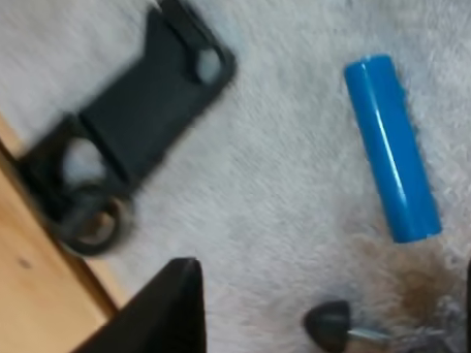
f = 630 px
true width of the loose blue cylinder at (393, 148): 0.017 m
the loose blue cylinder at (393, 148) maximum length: 0.064 m
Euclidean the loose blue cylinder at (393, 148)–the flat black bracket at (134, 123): 0.097 m
